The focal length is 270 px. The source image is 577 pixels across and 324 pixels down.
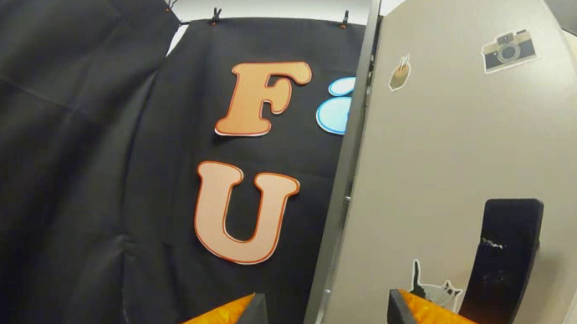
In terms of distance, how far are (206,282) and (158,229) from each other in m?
0.26

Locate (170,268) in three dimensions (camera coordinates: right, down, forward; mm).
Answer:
(-444, 423, 832)

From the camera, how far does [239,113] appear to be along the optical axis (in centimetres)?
85.1

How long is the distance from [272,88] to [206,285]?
77.5 centimetres

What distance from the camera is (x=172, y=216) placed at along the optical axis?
0.86 metres

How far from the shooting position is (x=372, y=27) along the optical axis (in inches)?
14.16

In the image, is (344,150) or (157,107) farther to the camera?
(157,107)

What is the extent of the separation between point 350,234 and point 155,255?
2.644 feet

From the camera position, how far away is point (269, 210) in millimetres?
748

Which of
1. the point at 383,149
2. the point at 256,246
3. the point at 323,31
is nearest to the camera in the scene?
the point at 383,149

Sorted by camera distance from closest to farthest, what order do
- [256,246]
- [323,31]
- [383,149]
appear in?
[383,149] < [256,246] < [323,31]

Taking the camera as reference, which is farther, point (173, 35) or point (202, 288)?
point (173, 35)

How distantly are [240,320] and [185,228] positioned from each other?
820mm

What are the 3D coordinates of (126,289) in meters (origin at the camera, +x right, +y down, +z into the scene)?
(-0.594, 0.485, 0.713)

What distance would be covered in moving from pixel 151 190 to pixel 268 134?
1.490 ft

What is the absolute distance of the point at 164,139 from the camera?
0.85 metres

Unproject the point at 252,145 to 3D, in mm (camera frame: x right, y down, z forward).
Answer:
(-112, -57, 812)

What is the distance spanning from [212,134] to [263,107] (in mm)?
195

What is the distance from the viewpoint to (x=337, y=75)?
0.82 m

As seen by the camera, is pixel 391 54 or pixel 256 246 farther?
pixel 256 246

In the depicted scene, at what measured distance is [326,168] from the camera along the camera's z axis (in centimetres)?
74.2

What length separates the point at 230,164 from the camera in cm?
81.9

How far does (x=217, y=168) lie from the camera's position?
0.82 m
